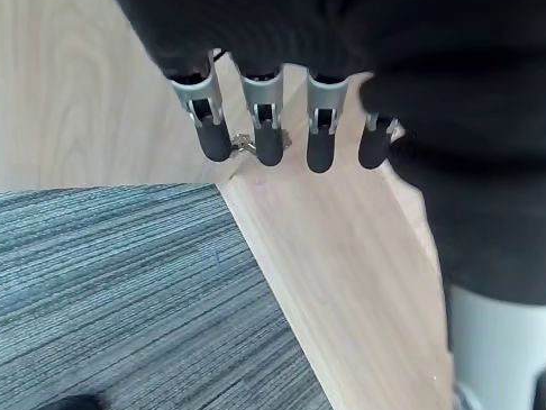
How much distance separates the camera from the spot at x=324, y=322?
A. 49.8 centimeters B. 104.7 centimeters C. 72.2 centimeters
A
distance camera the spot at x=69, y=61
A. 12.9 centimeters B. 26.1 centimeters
B
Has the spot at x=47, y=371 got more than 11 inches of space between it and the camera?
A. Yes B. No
A
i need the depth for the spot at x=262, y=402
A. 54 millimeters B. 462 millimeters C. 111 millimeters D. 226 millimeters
B
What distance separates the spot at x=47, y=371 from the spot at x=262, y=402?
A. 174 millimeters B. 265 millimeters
B
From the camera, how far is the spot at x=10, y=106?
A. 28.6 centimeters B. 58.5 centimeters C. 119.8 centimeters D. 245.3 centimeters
A
